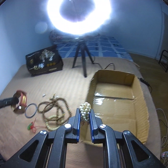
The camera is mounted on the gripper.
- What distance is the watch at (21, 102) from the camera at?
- about 0.128 metres
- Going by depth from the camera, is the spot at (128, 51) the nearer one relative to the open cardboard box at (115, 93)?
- nope
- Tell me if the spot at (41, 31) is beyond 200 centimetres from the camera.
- nope
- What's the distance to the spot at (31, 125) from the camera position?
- about 0.217 metres
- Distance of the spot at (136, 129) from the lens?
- about 0.174 metres
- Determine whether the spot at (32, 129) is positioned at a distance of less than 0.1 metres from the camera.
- nope
